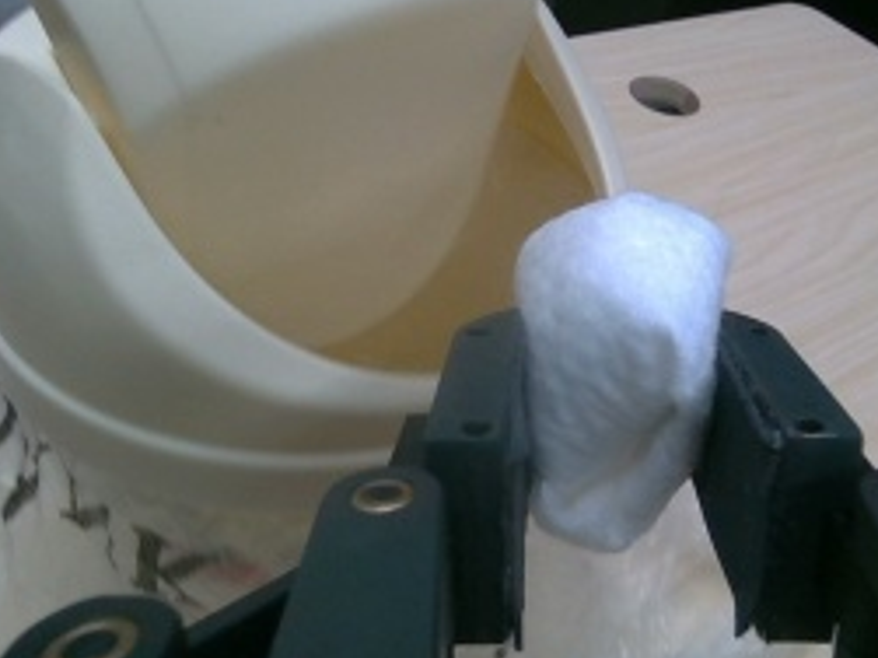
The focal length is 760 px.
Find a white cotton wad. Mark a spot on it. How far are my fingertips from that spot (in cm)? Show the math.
Where the fingertips would meet: at (603, 376), depth ≈ 11.4 cm
White cotton wad: at (624, 264), depth ≈ 9.2 cm
Forward = object depth − fingertip depth = 9.2 − 11.4 = -2.2 cm
Right of the fingertips ≈ 0.1 cm
Down from the fingertips ≈ -1.5 cm
Straight-line distance = √(forward² + right² + down²) = √((-2.2)² + 0.1² + (-1.5)²) = 2.7 cm
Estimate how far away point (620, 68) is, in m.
0.524
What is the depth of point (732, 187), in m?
0.446
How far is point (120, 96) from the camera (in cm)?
10.8
